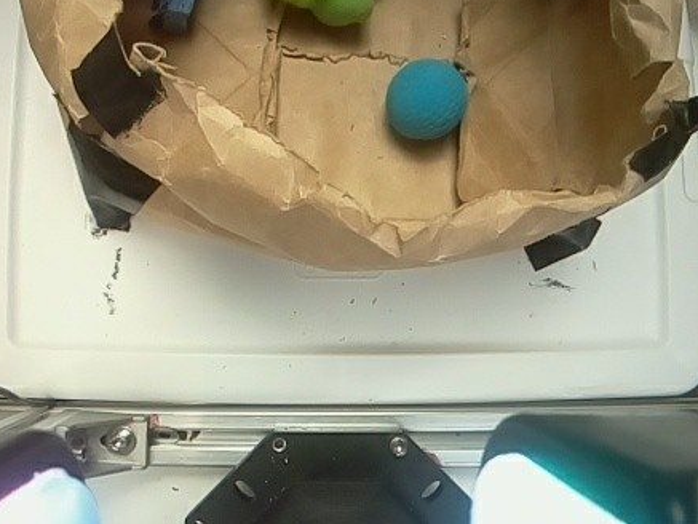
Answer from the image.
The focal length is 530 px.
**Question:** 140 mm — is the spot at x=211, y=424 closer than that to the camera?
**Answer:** No.

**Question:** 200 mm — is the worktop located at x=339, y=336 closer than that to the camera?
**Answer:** No.

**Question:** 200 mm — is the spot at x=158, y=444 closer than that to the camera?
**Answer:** No.

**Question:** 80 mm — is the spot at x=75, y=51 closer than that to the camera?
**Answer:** No.

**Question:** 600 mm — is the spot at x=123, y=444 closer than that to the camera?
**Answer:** Yes.

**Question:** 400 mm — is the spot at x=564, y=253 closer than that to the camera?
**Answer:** Yes.

